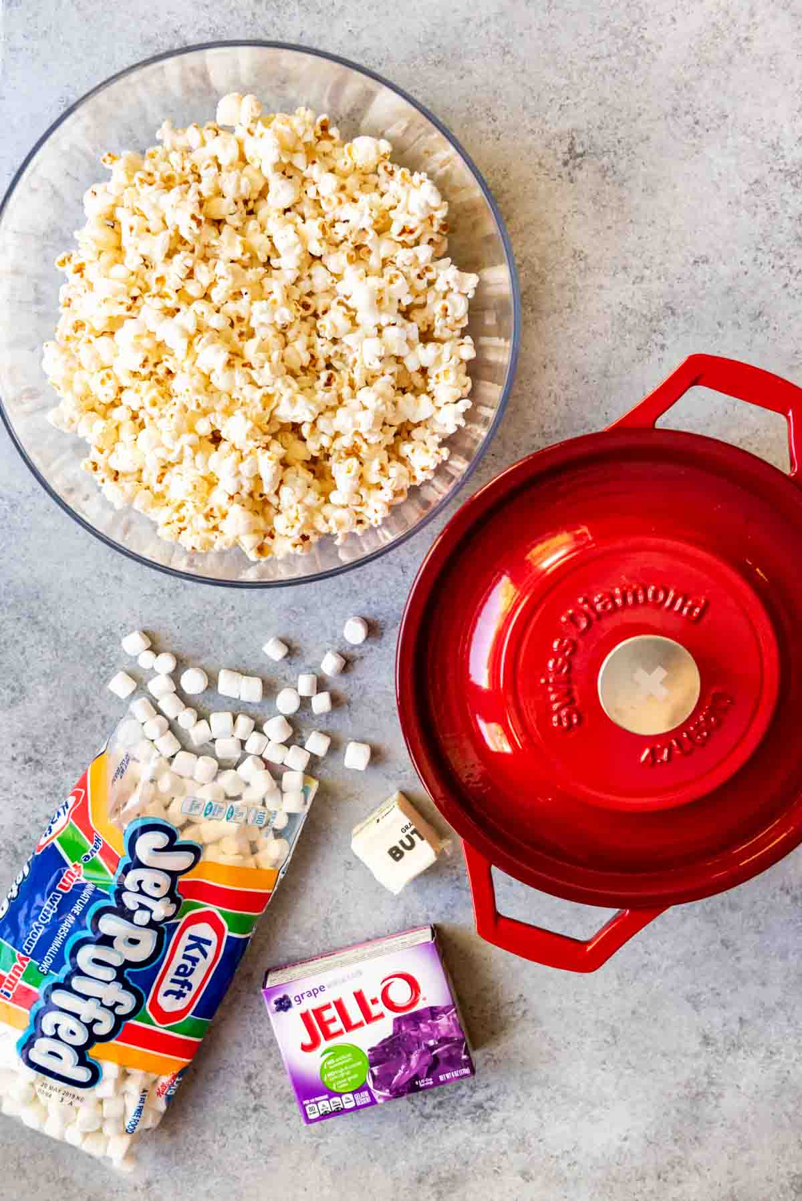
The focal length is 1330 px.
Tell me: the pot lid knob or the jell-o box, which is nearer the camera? It's the pot lid knob.
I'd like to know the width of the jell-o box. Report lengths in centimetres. Around 8.9 cm across.
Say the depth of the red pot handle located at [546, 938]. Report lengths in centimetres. The red pot handle located at [546, 938] sits about 56.7 cm away.
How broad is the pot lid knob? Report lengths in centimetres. Somewhere near 3.9 cm.
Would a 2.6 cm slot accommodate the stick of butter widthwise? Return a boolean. False
